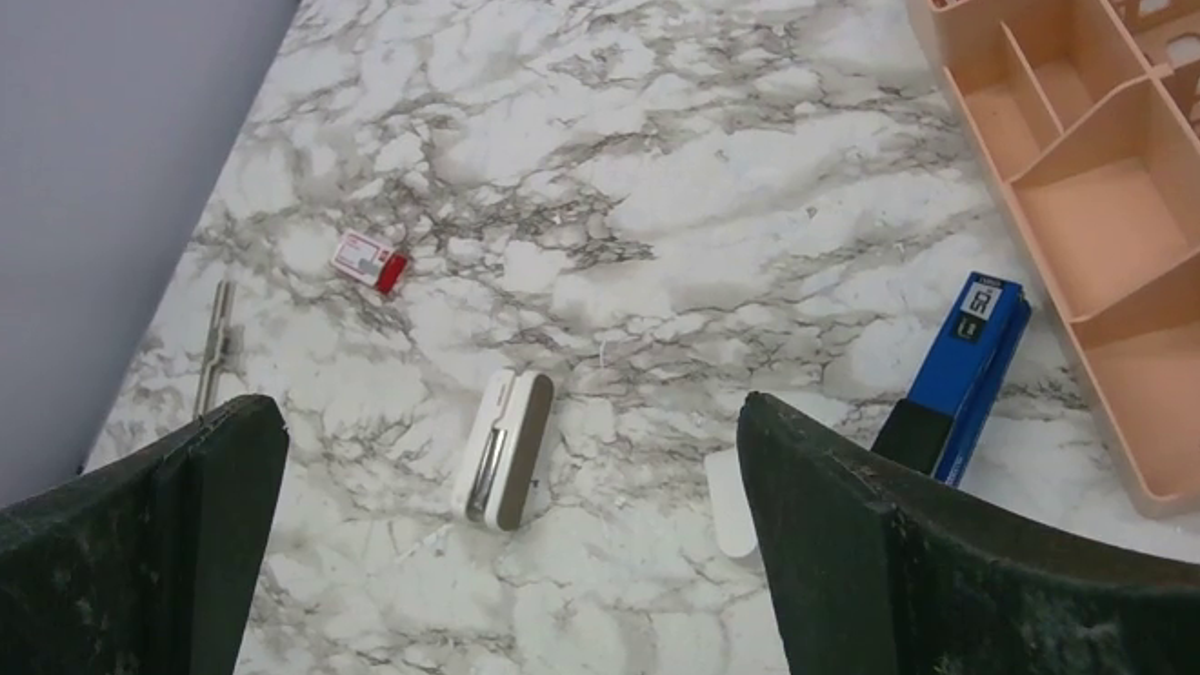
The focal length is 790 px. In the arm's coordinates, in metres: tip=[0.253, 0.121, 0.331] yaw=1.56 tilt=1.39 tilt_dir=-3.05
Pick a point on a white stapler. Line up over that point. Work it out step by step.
White stapler: at (506, 433)
Going straight down, the gripper lands at: (847, 602)
Offset right in the image ≈ -0.184 m
Offset up in the image ≈ 0.112 m
Image right, in the arm's axes = (cos(yaw), sin(yaw)) = (cos(1.56), sin(1.56)) = (0.011, 1.000)
Image up, in the arm's axes = (-sin(yaw), cos(yaw)) = (-1.000, 0.011)
Move = offset right × image right + offset up × image up = -0.184 × (0.011, 1.000) + 0.112 × (-1.000, 0.011) = (-0.114, -0.183) m
Goal = tip + move = (0.253, 0.121) + (-0.114, -0.183) = (0.139, -0.062) m
Length of the move = √((-0.114)² + (-0.183)²) = 0.216 m
Lined up to begin with (within 0.02 m)? 0.216 ≥ 0.02, so no
